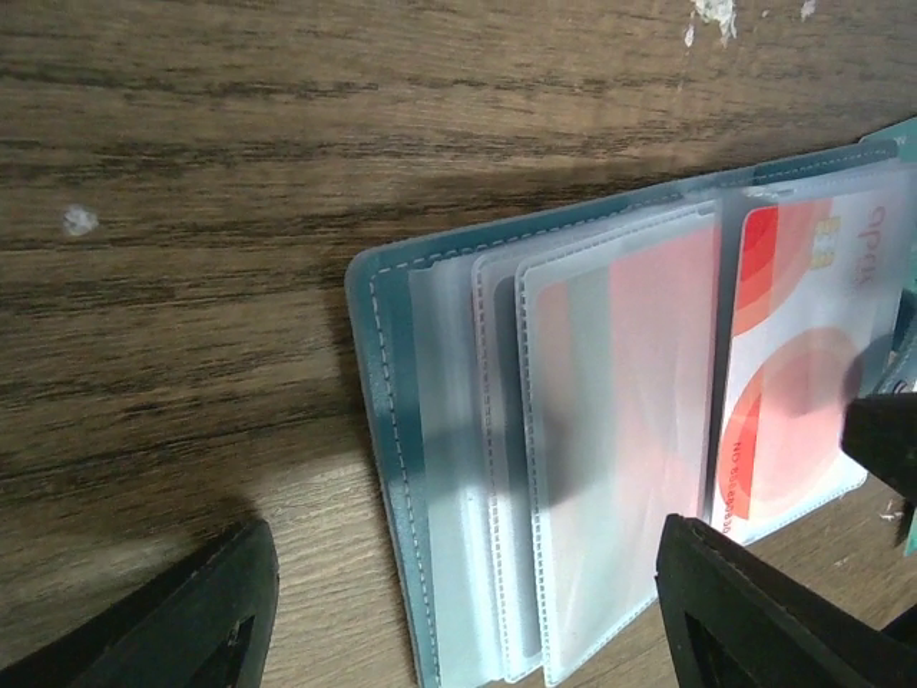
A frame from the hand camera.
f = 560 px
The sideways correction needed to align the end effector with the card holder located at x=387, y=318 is 1.2 centimetres to the left.
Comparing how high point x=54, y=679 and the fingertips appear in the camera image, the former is lower.
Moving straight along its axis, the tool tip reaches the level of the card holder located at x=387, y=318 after 0.9 centimetres.
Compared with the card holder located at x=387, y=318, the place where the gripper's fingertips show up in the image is lower.
